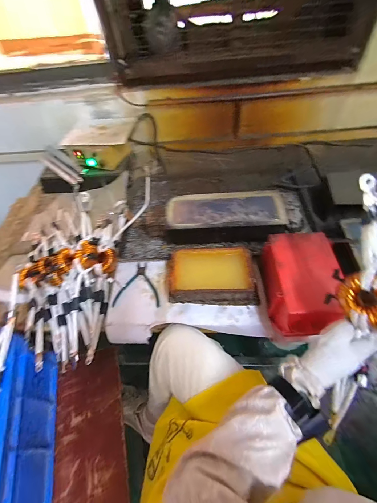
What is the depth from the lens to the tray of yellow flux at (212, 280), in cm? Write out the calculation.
Edge pixels: (166, 276), (253, 276)
Actual size across the view: about 22.6 cm
Size in pixels = 253 - 166 = 87 px
Focal length: about 240 px
Depth = focal length * actual size / size in pixels = 240 * 22.6 / 87 = 62.3 cm
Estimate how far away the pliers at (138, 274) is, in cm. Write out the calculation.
Edge pixels: (112, 302), (160, 302)
Actual size across the view: about 13.2 cm
Size in pixels = 160 - 112 = 48 px
Depth = focal length * actual size / size in pixels = 240 * 13.2 / 48 = 66.0 cm
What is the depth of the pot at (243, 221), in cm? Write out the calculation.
Edge pixels: (165, 221), (302, 214)
Actual size across the view: about 41.7 cm
Size in pixels = sqrt((302 - 165)^2 + (221 - 214)^2) = 137 px
Depth = focal length * actual size / size in pixels = 240 * 41.7 / 137 = 73.1 cm
